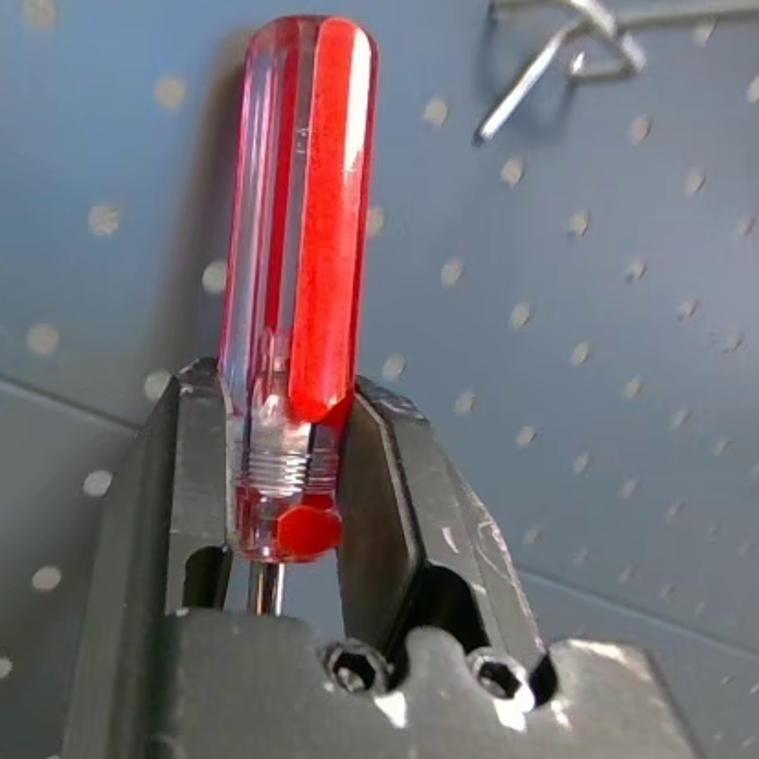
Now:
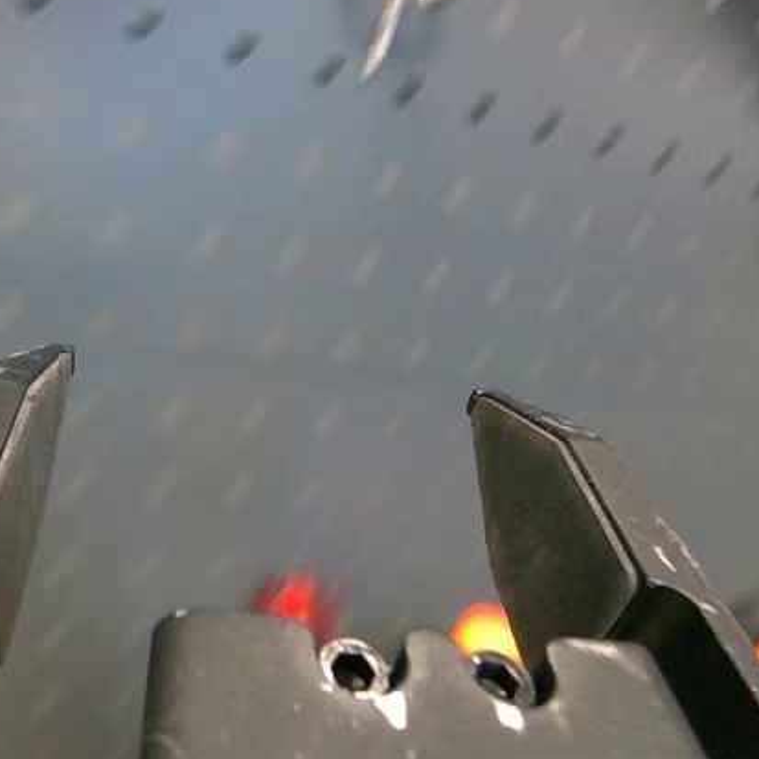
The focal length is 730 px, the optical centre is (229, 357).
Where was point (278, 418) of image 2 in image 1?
hidden
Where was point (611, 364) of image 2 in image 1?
[579, 545]
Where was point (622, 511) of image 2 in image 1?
on the gripper
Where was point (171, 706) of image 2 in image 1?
on the gripper
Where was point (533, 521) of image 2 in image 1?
on the gripper
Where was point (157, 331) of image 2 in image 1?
[78, 369]
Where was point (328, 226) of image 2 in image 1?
hidden
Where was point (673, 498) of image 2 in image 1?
hidden
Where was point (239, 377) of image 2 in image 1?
hidden
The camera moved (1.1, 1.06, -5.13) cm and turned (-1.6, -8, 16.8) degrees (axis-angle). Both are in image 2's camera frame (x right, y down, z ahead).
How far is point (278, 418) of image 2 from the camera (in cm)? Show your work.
In image 1: hidden, so can't triangulate
Estimated depth ≈ 21.0 cm
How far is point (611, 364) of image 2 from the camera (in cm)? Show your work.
In image 1: (579, 545)
Lens distortion: small
Corrected for the turn = (579, 545) rotated by (1.6, 8, -16.8) degrees = (752, 406)
Parallax in x = 752 − 611 = 141 px
Pixels from centre = 752 − 229 = 523 px
Depth = (focal length × move right − pixels from centre × move ahead) ÷ parallax = (730 × 1.1 − 523 × (-5.13)) ÷ 141 = (803 − (-2682.99)) ÷ 141 = 3485.99 ÷ 141 = 24.7 cm
